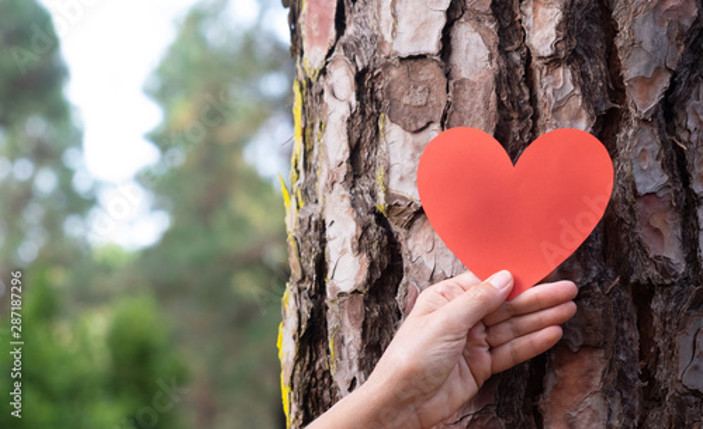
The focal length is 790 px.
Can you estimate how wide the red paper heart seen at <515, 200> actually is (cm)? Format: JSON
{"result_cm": 13.6}
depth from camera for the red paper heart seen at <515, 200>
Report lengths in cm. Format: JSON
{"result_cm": 57.3}
